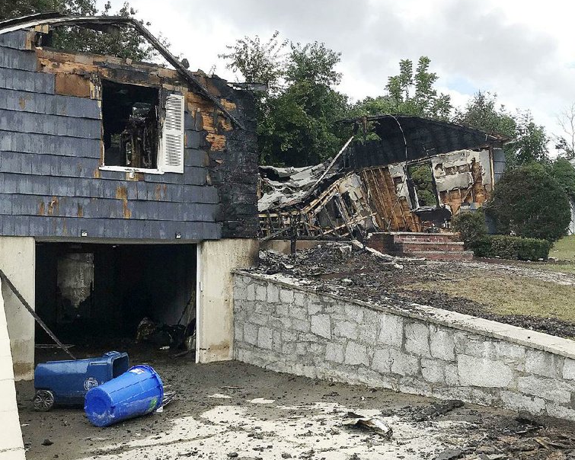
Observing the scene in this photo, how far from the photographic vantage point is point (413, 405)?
715 centimetres

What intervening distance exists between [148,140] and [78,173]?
1.99 m

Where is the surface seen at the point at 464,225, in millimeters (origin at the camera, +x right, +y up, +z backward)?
(4661, 111, -15910)

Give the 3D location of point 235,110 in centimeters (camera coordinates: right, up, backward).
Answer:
(-103, 237, -1200)

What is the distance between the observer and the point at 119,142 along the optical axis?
19222mm

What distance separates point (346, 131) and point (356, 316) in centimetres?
1859

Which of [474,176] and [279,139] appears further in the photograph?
[279,139]

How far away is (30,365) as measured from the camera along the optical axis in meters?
9.70

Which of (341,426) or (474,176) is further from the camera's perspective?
(474,176)

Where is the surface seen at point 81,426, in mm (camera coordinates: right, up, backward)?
(-2495, -2389, -7330)

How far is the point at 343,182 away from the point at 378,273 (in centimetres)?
903

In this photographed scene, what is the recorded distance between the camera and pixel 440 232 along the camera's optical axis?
55.8 ft

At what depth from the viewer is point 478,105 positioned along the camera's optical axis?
36.2 metres

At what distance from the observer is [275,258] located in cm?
1343

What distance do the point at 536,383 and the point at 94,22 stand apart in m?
9.12

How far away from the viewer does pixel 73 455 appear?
20.0ft

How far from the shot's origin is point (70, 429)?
724 centimetres

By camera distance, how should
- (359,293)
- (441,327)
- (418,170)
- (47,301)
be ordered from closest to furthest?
1. (441,327)
2. (359,293)
3. (47,301)
4. (418,170)

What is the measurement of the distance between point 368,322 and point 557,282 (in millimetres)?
4309

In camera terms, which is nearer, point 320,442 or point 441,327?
point 320,442

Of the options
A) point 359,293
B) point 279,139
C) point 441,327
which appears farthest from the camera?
point 279,139

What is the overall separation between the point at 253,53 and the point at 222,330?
15665 mm

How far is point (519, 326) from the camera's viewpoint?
23.6ft
